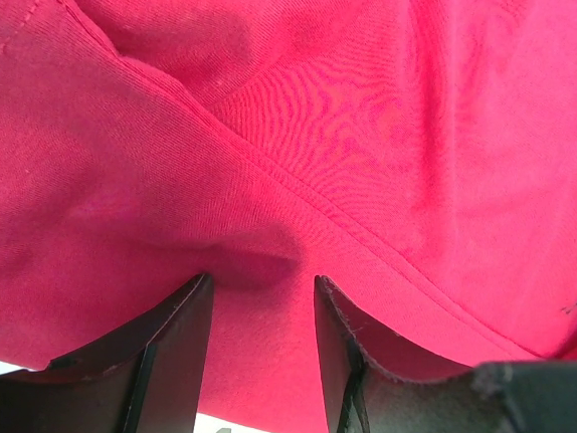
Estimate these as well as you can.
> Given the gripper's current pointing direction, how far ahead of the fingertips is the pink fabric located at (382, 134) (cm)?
5.2 centimetres
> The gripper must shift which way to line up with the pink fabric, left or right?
right
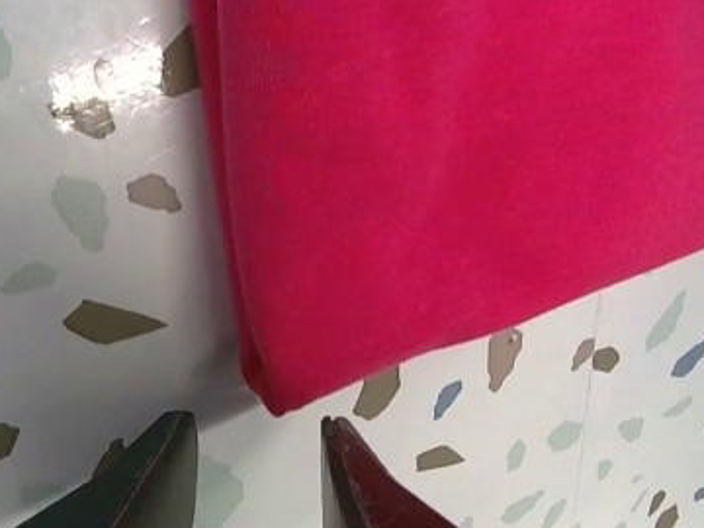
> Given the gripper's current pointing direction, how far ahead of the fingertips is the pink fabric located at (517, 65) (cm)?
5.0 centimetres
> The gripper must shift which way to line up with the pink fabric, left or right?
right
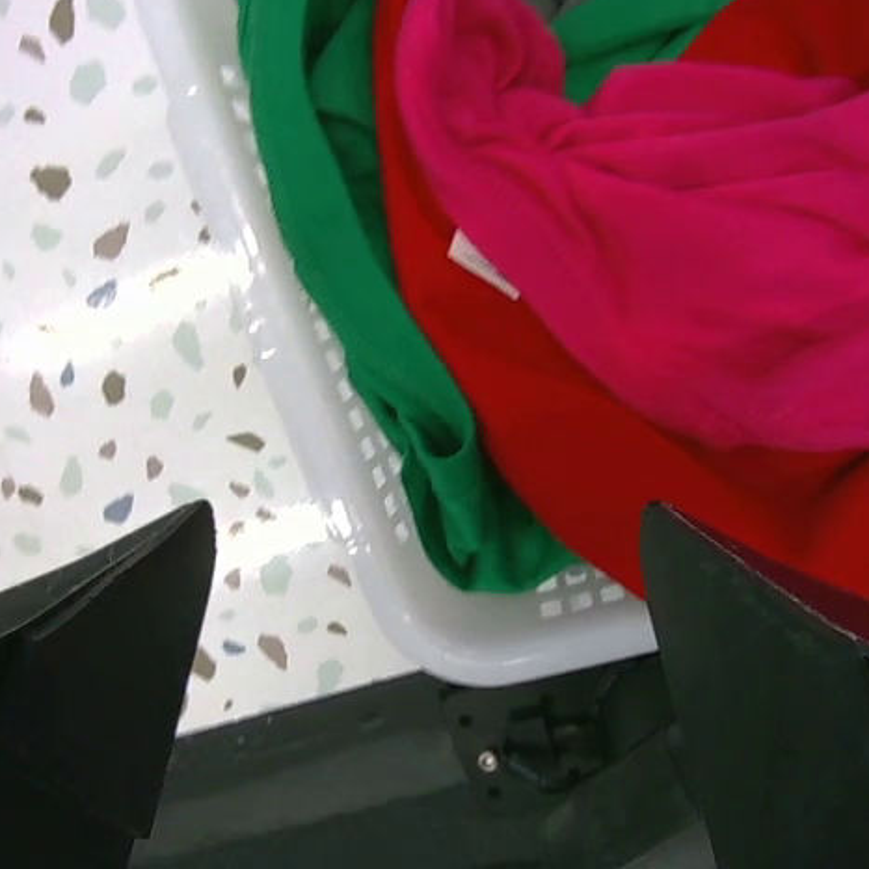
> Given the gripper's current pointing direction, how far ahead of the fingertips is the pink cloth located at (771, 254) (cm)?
9.3 centimetres
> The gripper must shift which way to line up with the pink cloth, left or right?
right
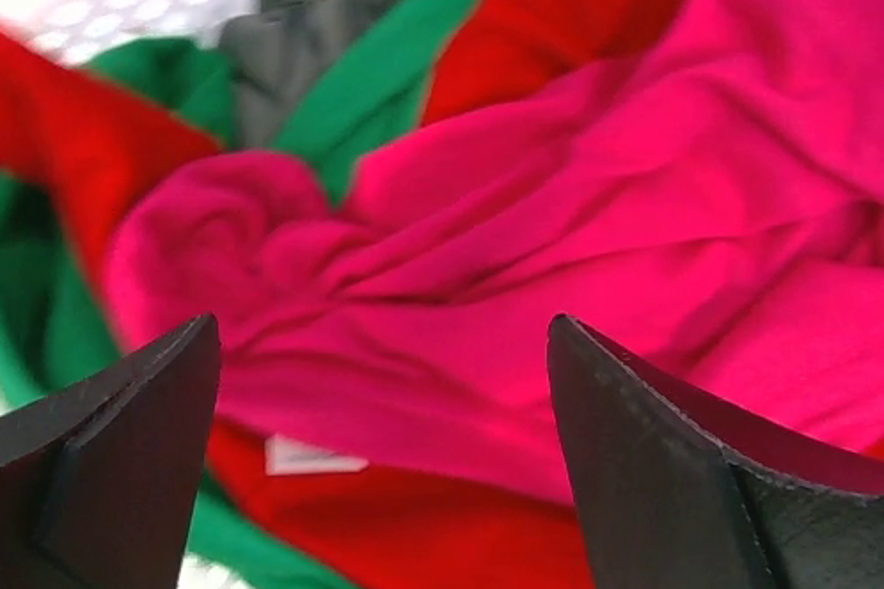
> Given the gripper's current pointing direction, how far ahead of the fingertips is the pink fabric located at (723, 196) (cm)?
4.4 centimetres
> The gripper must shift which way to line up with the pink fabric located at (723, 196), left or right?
right
